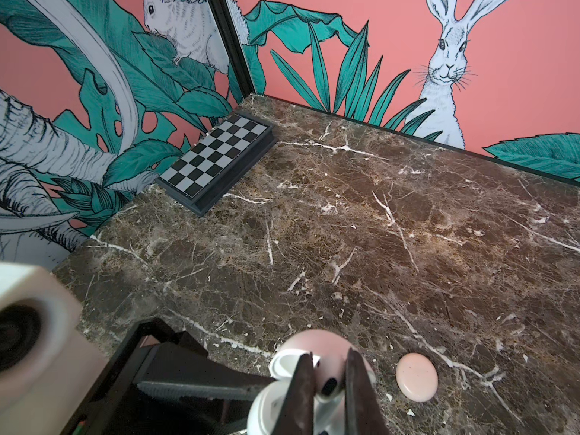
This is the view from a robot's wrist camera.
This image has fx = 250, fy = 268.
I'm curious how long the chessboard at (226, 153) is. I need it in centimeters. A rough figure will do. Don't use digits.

Twenty-five centimetres.

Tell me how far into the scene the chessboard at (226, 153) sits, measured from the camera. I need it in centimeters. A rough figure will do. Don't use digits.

Fifty-four centimetres.

